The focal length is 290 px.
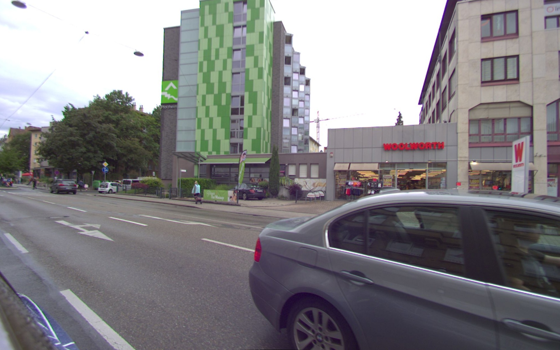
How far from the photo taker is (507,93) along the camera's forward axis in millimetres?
19224

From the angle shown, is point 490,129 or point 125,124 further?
point 125,124

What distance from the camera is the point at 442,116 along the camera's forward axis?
26280 mm

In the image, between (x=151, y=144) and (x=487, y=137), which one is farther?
(x=151, y=144)

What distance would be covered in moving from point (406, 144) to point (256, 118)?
54.0 feet

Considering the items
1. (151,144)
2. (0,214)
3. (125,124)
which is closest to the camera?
(0,214)

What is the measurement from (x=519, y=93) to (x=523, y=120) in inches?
69.2

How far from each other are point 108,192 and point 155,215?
2965cm

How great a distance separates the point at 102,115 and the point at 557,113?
58.1 metres

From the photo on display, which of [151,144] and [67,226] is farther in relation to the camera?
[151,144]

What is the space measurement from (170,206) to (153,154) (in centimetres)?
5416

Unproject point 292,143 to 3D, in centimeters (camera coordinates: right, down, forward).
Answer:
(243, -429, 4213)

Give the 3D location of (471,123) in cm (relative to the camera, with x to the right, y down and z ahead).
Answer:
(1368, -340, 2032)

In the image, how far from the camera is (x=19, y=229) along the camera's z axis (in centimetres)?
854

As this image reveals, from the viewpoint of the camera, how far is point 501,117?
19657 mm

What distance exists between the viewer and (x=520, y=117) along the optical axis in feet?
62.5

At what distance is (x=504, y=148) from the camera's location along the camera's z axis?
19091 mm

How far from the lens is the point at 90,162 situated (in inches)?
1894

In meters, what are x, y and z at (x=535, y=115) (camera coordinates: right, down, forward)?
(16.60, -3.65, 18.57)

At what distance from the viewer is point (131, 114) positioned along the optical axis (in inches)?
2504

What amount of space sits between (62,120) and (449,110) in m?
63.6

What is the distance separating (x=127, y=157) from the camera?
5503 cm

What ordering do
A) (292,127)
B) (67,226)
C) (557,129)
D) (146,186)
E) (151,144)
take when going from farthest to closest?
(151,144) > (292,127) > (146,186) > (557,129) > (67,226)
